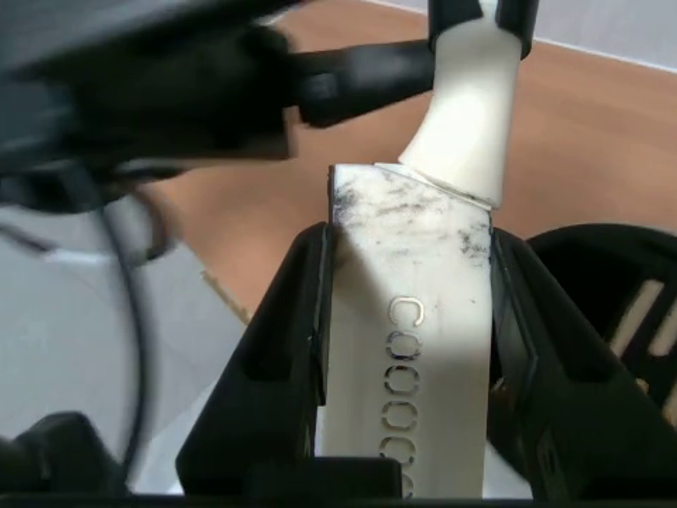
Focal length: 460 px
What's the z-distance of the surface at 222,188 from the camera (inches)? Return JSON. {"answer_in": 27.7}
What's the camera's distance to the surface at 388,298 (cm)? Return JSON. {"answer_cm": 11.8}
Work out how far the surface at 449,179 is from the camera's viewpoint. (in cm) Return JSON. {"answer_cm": 11.5}
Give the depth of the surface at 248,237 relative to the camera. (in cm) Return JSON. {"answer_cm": 61.4}
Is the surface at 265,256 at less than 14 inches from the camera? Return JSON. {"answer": false}
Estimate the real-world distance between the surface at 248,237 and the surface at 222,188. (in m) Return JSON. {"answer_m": 0.130}
